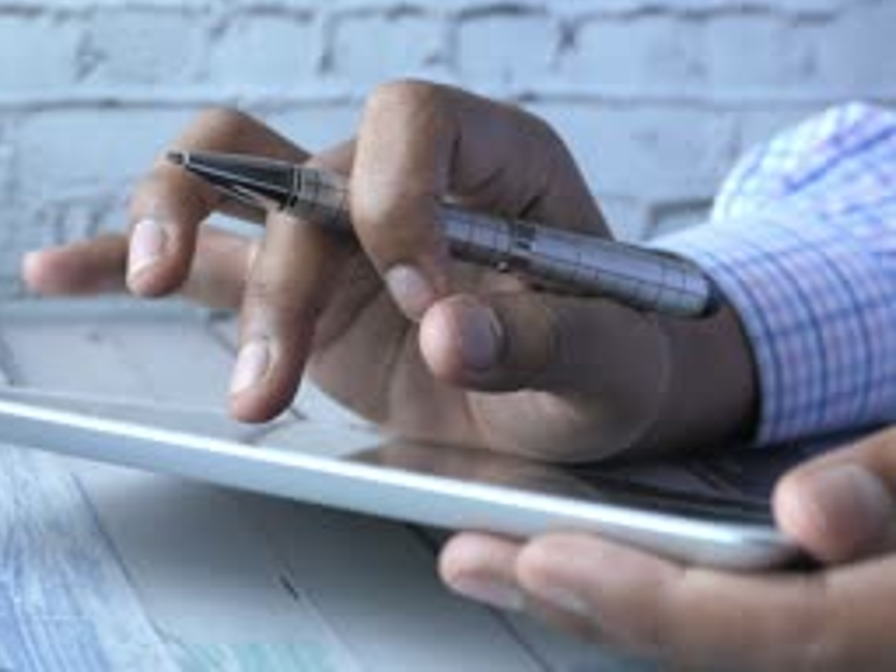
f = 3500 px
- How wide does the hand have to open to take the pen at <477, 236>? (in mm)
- 11 mm
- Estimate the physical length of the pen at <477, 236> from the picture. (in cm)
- 14.3 cm
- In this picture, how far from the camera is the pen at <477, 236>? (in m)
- 0.878 m
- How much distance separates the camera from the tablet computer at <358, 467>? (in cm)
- 79.3 cm
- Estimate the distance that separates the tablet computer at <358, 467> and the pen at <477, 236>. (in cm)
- 10.7 cm
